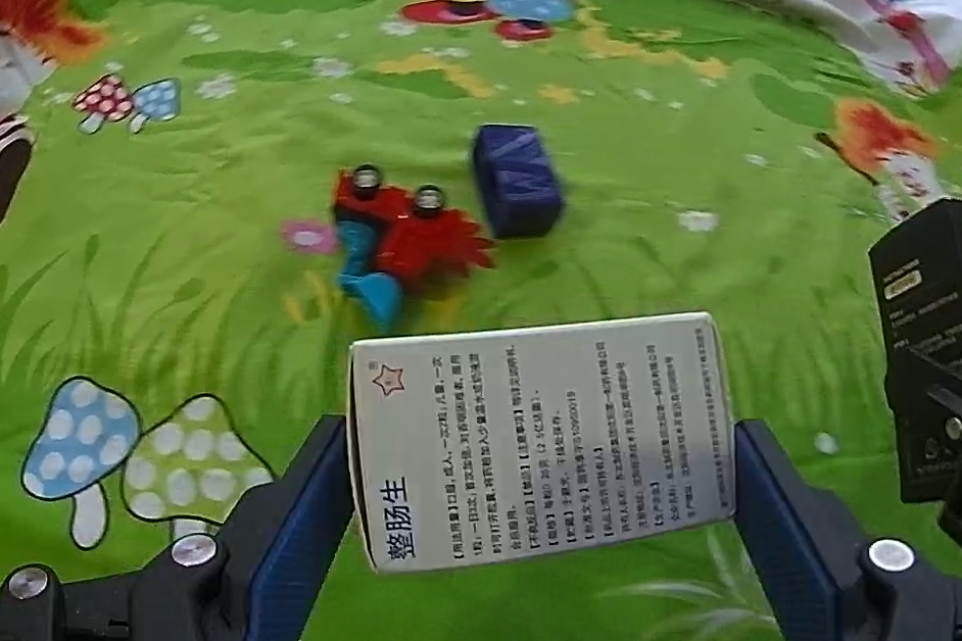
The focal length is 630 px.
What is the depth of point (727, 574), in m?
0.210
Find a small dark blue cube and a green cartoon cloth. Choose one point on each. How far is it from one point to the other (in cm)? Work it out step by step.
Small dark blue cube: pixel (519, 186), depth ≈ 26.3 cm
Green cartoon cloth: pixel (70, 177), depth ≈ 23.6 cm
Gap across the image ≈ 21.2 cm
Depth gap = 26.3 - 23.6 = 2.7 cm
Total distance = √(gap across the image² + depth gap²) = √(21.2² + 2.7²) = 21.4 cm
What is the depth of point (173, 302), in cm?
21.9
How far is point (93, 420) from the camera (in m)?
0.184
